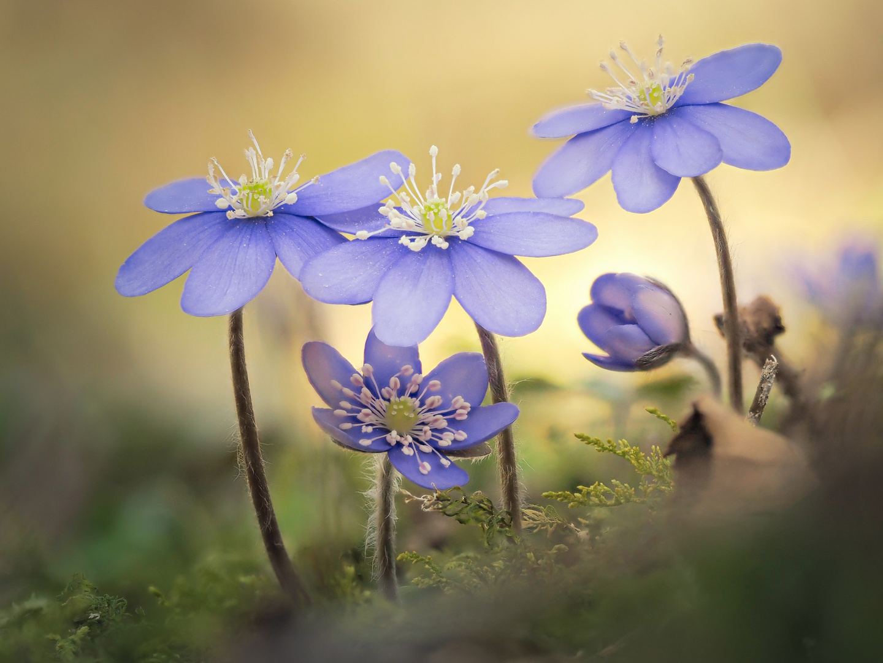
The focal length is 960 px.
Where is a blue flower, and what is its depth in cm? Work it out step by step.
Location: (446, 257)
Opposite edges: (303, 273), (597, 236)
Size in the image = sqrt((597 - 303)**2 + (273 - 236)**2) = 296 px
Real size ~ 2.7 cm
Distance = focal length * real size / size in the image = 960 * 2.7 / 296 = 8.8 cm
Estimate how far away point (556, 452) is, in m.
0.110
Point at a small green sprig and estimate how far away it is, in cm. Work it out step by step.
Location: (622, 490)
Opposite edges: (544, 496), (669, 466)
Size in the image = sqrt((669 - 544)**2 + (496 - 466)**2) = 129 px
Real size ~ 1.1 cm
Distance = focal length * real size / size in the image = 960 * 1.1 / 129 = 8.2 cm
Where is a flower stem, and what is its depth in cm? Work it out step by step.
Location: (256, 470)
Opposite edges: (230, 314), (298, 608)
Size in the image = sqrt((298 - 230)**2 + (608 - 314)**2) = 302 px
Real size ~ 2.9 cm
Distance = focal length * real size / size in the image = 960 * 2.9 / 302 = 9.2 cm
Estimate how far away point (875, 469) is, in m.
0.064
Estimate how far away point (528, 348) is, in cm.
11.6
